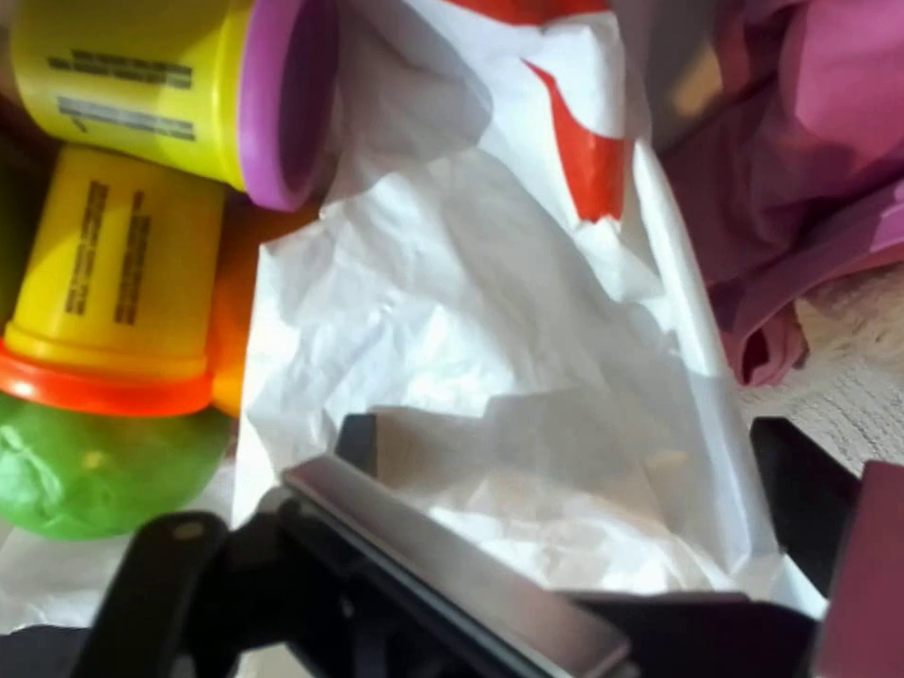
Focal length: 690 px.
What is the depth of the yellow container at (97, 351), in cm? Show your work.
Actual span ≈ 5.6 cm
Edge pixels: (91, 411), (147, 163)
Apparent span = sqrt((147 - 91)^2 + (411 - 163)^2) = 254 px
Depth = focal length * actual span / apparent span = 690 * 5.6 / 254 = 15.2 cm
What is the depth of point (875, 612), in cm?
8.2
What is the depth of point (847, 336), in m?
0.199
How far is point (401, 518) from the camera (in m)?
0.101
